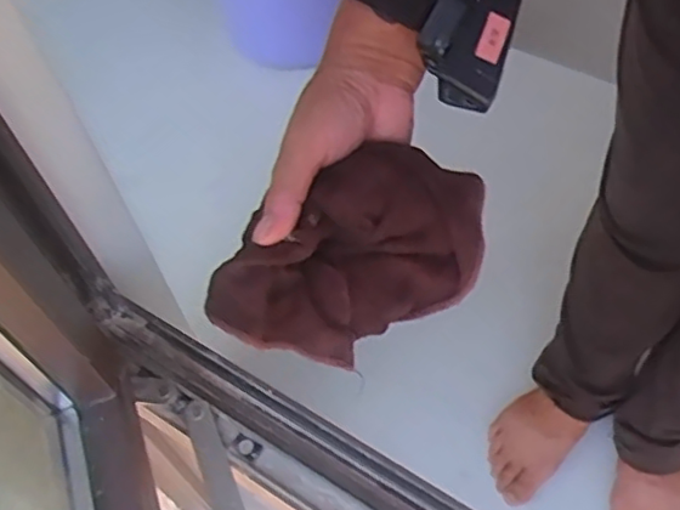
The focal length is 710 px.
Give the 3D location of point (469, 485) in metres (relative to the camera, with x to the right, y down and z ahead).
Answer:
(0.175, 0.312, 0.959)

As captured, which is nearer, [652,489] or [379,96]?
[379,96]

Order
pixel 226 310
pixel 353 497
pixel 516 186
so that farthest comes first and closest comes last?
pixel 516 186
pixel 353 497
pixel 226 310

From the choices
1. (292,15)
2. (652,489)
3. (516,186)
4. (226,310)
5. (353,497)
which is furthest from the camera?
(292,15)

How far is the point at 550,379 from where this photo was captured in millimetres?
876

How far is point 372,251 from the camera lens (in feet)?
1.27

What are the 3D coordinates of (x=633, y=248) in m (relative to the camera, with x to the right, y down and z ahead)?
(0.262, -0.006, 0.633)

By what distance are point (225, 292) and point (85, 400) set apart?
0.368 feet

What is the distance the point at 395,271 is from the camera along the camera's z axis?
390 mm

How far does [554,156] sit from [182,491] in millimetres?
663

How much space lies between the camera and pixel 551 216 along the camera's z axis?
1.00m

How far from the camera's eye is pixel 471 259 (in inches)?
15.93

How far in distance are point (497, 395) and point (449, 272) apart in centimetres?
64.6

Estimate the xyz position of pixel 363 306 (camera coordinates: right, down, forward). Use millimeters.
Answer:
(13, 28, 382)

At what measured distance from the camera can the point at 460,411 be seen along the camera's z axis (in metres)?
0.99

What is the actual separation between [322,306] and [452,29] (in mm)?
159

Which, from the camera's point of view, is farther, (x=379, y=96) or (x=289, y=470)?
(x=289, y=470)

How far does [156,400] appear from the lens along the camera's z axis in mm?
459

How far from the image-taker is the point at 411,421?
97.8cm

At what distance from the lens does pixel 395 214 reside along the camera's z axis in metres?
0.40

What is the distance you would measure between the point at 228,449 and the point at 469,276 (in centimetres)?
18.2

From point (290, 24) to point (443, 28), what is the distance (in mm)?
1096

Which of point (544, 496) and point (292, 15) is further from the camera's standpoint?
point (292, 15)
